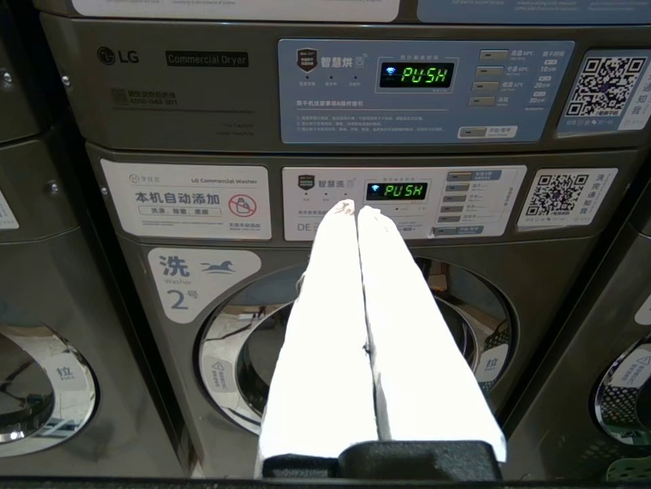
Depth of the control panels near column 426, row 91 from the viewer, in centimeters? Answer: 43.7 centimeters.
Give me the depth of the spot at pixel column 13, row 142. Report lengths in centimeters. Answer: 48.2 centimeters.
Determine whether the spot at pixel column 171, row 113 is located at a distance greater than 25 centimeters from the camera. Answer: Yes.
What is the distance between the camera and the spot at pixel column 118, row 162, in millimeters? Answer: 480 millimeters.
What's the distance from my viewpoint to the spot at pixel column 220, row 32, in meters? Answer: 0.392 meters.
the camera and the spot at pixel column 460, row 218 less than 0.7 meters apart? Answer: Yes.
